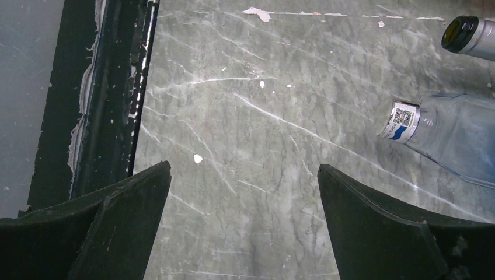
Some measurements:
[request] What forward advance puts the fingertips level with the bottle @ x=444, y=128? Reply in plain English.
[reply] The approach-axis offset between the TCP and the bottle @ x=444, y=128 is 4.1 cm.
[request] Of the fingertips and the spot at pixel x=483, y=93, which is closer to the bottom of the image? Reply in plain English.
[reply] The fingertips are closer to the bottom edge than the spot at pixel x=483, y=93.
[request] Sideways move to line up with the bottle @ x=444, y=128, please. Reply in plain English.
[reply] The lateral shift required before the jaws line up with the bottle @ x=444, y=128 is 14.4 cm to the right.
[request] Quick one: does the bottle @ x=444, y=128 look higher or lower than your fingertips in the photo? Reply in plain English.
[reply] In the photo, the bottle @ x=444, y=128 appears higher than the fingertips.
